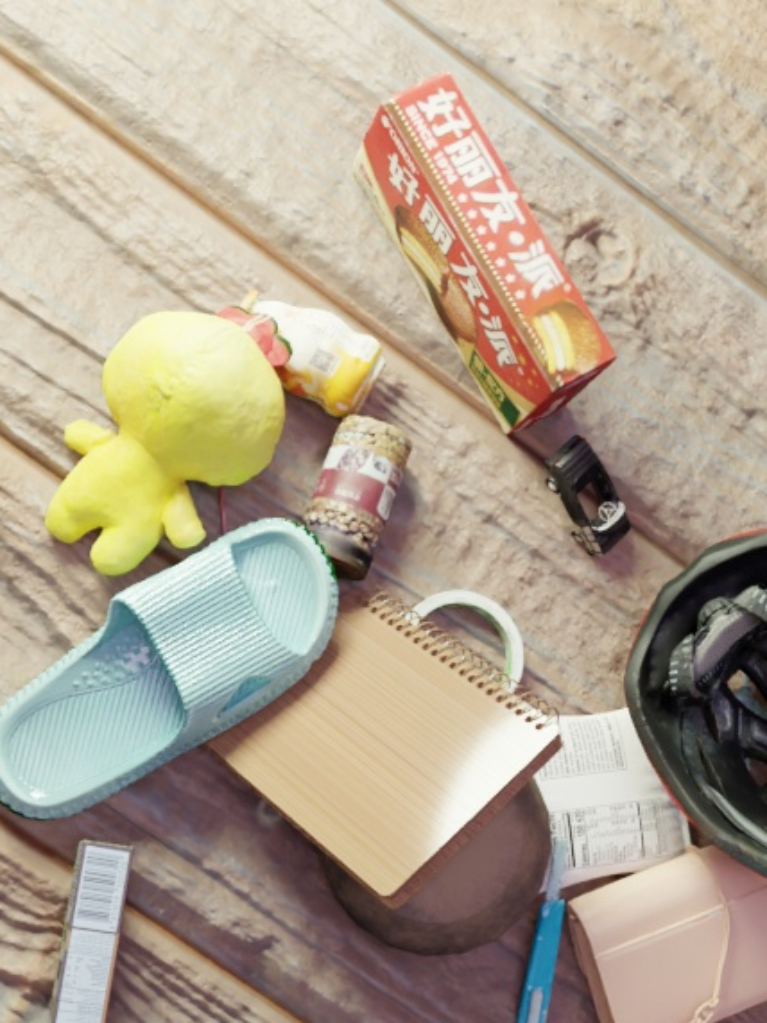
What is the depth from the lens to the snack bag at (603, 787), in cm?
119.2
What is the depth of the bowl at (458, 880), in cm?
112.6
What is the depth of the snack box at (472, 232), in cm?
118.4
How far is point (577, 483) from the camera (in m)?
1.191
